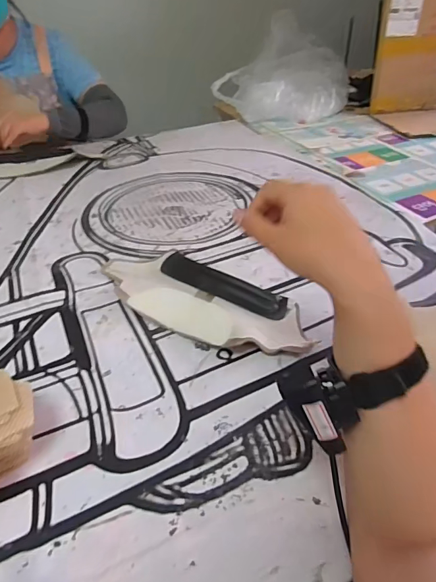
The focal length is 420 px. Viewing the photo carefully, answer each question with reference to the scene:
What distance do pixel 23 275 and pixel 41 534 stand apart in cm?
42.9

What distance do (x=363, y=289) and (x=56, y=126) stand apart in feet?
3.57

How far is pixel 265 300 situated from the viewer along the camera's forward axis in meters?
0.62

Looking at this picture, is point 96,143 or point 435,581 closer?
point 435,581

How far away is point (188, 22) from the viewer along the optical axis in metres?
1.33

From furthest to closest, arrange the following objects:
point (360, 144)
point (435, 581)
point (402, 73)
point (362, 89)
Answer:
point (362, 89), point (402, 73), point (360, 144), point (435, 581)

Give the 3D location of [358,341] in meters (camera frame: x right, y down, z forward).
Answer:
(0.103, 0.036, 0.304)

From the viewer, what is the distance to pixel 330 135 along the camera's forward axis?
1.15 meters

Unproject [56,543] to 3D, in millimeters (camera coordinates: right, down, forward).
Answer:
(-144, 225, 379)

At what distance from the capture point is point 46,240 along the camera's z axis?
2.564 ft

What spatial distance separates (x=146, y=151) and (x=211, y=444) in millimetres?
912

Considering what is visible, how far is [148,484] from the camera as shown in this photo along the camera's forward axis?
1.369 ft

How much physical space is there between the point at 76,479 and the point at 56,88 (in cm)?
114.7

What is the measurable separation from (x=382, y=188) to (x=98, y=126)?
842 millimetres

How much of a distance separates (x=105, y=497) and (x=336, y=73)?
1376 millimetres

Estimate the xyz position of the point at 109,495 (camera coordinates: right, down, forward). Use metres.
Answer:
(-0.106, 0.198, 0.410)

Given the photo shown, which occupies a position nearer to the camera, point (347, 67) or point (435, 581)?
point (435, 581)

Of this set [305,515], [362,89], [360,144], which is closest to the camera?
[305,515]

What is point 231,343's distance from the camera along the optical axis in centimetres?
53.0

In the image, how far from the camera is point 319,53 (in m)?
1.37

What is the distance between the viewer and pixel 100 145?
3.911ft

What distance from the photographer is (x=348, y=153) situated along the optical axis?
1069 mm

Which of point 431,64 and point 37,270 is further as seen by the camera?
point 431,64
